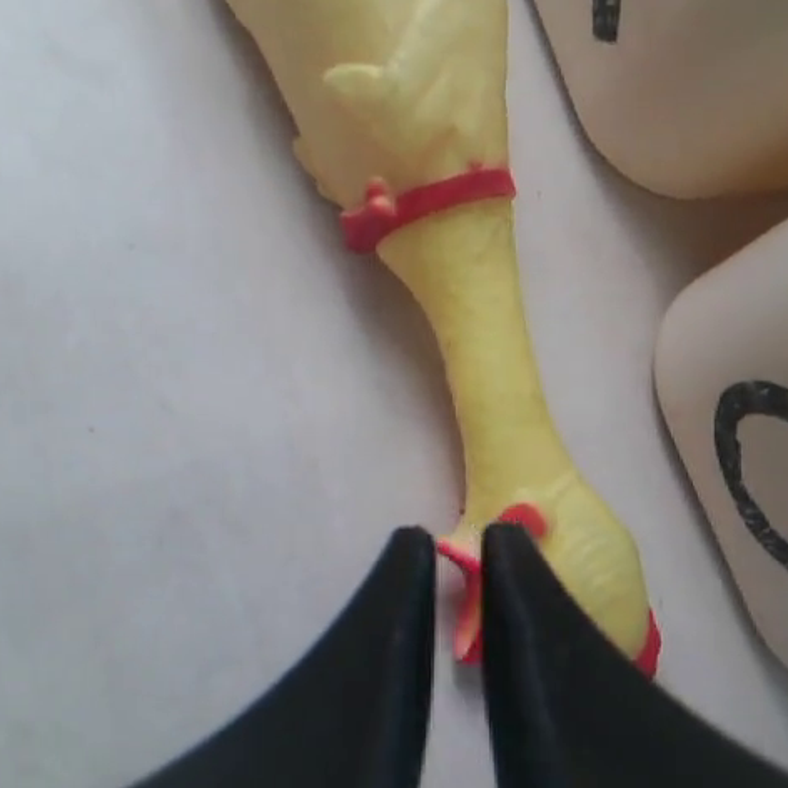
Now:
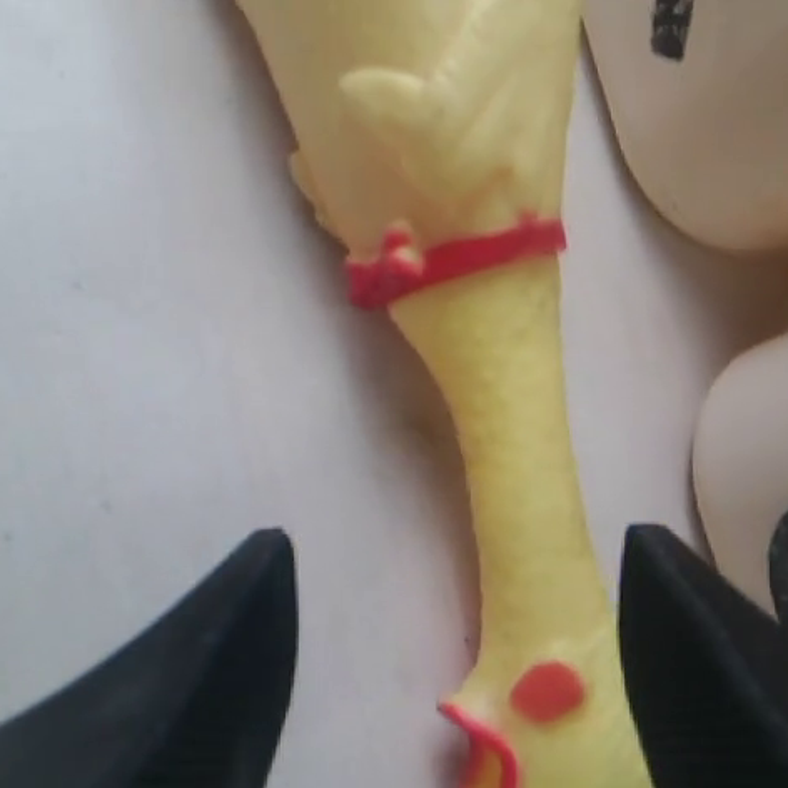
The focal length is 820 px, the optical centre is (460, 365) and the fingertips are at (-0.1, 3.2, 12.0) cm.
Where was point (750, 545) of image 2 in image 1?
[701, 429]
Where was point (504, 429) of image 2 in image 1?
[471, 331]
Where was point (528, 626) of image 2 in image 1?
[499, 478]
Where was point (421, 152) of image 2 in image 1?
[385, 121]
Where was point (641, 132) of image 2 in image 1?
[592, 104]
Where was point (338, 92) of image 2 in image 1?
[322, 84]
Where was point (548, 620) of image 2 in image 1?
[515, 472]
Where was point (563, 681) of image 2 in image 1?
[530, 519]
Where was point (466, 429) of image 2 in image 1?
[442, 334]
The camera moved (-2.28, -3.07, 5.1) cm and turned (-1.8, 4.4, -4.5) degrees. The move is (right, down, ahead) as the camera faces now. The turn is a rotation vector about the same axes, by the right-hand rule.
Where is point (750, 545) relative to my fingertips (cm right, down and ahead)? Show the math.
Same point in image 1: (701, 429)
Lens distortion: small
Without the rotation = (701, 429) rotated by (1.8, -4.4, 4.5) degrees = (629, 418)
Disparity in y = 418 - 545 = -127 px
Pixels from centre = 418 - 365 = 53 px
Depth = (focal length * move down - pixels from centre * move ahead) / disparity = (820 * (-3.07) - 53 * 5.1) / (-127) = (-2517.4 - 270.3) / (-127) = -2787.7 / (-127) = 22.0 cm
Right of the camera = (x - centre x) * depth / focal length = (750 - 460) * 22.0 / 820 = 7.8 cm
Down from the camera = (y - centre y) * depth / focal length = (545 - 365) * 22.0 / 820 = 4.8 cm
From the fingertips = (right, down, depth) - fingertips = (7.8, 4.8, 22.0) - (-0.1, 3.2, 12.0) = (7.9, 1.6, 10.0) cm
Would the fingertips close on that exact spot? no
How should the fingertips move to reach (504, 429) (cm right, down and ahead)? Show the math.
Same point in image 1: (471, 331)
Lens distortion: small
Without the rotation = (471, 331) rotated by (1.8, -4.4, 4.5) degrees = (412, 304)
Disparity in y = 304 - 429 = -125 px
Pixels from centre = 304 - 365 = -61 px
Depth = (focal length * move down - pixels from centre * move ahead) / disparity = (820 * (-3.07) - (-61) * 5.1) / (-125) = (-2517.4 - (-311.1)) / (-125) = -2206.3 / (-125) = 17.7 cm
Right of the camera = (x - centre x) * depth / focal length = (504 - 460) * 17.7 / 820 = 0.9 cm
Down from the camera = (y - centre y) * depth / focal length = (429 - 365) * 17.7 / 820 = 1.4 cm
From the fingertips = (right, down, depth) - fingertips = (0.9, 1.4, 17.7) - (-0.1, 3.2, 12.0) = (1.0, -1.8, 5.7) cm
Would the fingertips close on that exact spot? no
